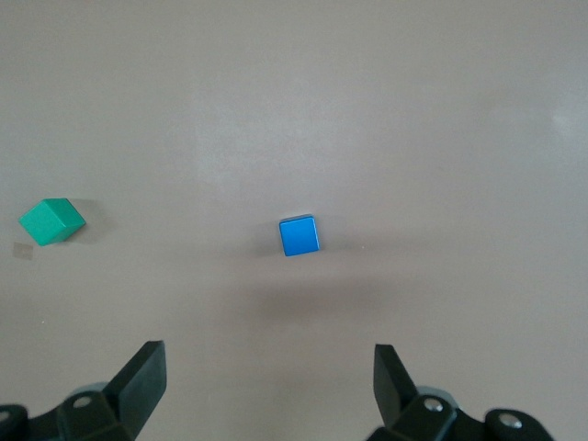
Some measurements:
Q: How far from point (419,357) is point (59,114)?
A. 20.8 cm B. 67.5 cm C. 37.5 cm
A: B
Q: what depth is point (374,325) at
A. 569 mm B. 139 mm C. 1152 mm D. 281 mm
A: A
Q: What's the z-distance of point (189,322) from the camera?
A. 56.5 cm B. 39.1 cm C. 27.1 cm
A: A
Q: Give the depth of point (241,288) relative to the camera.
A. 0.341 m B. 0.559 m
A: B
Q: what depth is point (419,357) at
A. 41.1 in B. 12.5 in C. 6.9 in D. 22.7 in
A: D
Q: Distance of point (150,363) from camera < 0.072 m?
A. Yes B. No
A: B
